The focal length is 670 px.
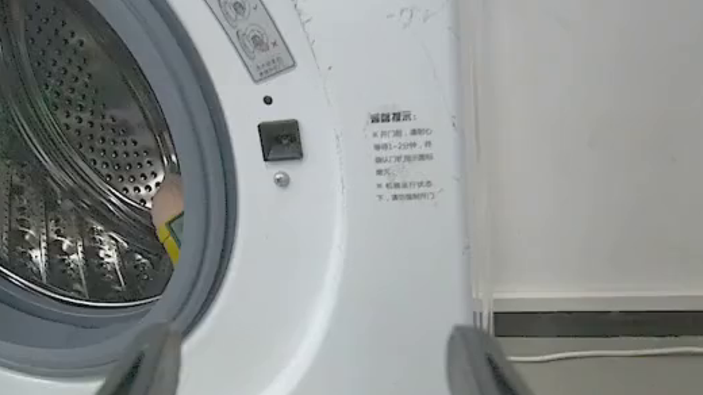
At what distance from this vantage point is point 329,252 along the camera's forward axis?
385 millimetres

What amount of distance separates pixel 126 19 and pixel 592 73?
0.625 m

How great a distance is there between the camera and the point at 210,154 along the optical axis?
0.379m

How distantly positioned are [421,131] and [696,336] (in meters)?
0.765

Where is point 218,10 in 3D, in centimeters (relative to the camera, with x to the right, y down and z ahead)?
(-6.9, -9.4, 35.0)

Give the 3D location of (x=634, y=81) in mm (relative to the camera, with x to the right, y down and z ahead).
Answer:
(327, -131, 829)

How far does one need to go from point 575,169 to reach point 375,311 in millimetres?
580

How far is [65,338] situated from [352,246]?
0.271 metres

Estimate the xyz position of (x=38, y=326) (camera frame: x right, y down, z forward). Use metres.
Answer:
(-0.256, 0.103, 0.509)

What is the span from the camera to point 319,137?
36.3cm

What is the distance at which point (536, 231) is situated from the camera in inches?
36.19

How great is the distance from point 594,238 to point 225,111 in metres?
0.669

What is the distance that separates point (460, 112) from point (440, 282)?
9.1 centimetres

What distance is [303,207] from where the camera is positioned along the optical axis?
0.381 m

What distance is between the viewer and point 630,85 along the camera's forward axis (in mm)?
830

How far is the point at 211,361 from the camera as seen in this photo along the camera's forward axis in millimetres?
439

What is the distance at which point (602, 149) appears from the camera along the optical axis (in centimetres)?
86.3

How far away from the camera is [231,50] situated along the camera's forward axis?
356mm
